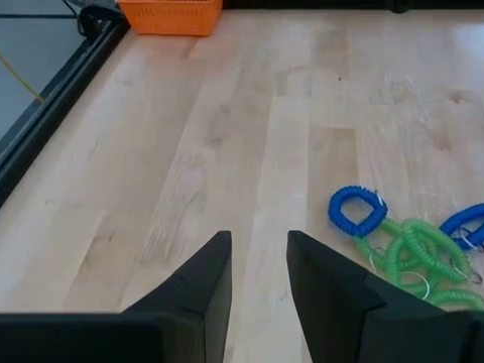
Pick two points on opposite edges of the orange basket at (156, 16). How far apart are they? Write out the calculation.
Actual size ≈ 13.7 cm
Edges: (127, 18), (217, 18)
Apparent size = 217 − 127 = 90 px
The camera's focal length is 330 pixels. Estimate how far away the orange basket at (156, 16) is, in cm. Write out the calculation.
Distance from the camera = focal length × actual size ÷ apparent size = 330 × 13.7 ÷ 90 = 50.2 cm
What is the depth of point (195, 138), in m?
0.365
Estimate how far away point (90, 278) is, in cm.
26.9
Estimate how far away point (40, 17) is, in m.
2.592
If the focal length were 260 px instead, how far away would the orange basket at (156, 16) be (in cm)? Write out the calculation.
Distance from the camera = focal length × actual size ÷ apparent size = 260 × 13.7 ÷ 90 = 39.6 cm
